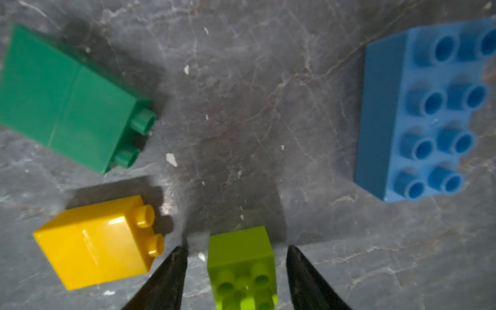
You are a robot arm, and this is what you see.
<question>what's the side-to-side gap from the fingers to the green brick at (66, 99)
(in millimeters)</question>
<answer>59 mm left</answer>
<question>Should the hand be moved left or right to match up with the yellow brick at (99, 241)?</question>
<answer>left</answer>
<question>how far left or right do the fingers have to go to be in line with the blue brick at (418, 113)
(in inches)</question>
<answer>2.5 in right</answer>
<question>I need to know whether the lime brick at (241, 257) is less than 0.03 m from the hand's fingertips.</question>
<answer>yes</answer>
